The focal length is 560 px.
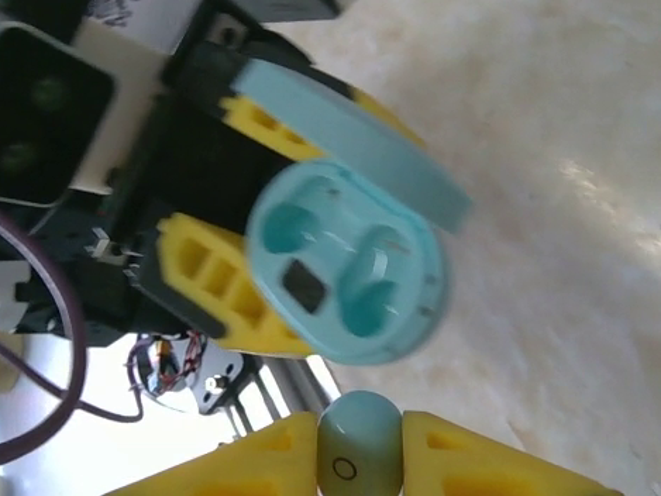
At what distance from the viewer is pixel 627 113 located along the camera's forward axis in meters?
0.27

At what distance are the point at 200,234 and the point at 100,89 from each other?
0.05 m

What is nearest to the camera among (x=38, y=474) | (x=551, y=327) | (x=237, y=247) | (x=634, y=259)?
(x=237, y=247)

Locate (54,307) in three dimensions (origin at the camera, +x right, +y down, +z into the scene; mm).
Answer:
(-186, 40, 382)

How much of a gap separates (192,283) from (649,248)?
213 millimetres

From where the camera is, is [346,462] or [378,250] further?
[378,250]

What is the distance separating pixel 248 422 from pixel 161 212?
27.9 centimetres

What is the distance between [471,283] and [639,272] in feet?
0.29

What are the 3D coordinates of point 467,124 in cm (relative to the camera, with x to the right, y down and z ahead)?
(8.4, -7.6, 33.7)

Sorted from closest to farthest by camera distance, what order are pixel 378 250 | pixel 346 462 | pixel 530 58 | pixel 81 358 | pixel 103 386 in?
pixel 346 462 < pixel 378 250 < pixel 81 358 < pixel 530 58 < pixel 103 386

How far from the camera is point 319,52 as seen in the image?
0.44 meters

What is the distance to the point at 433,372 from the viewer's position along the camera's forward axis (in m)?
0.33

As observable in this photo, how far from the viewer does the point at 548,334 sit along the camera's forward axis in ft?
0.93

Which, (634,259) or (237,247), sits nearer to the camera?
(237,247)

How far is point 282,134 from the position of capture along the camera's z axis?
158mm

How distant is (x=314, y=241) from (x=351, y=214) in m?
0.01

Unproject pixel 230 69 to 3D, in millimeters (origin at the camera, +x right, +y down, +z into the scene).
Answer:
(-31, -56, 174)

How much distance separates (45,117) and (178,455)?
402mm

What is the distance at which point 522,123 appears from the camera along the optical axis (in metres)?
0.31

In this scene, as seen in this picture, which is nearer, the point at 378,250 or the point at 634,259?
the point at 378,250

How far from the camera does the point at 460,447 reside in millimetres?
78

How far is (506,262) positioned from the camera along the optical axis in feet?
1.00

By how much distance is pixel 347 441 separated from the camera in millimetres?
85
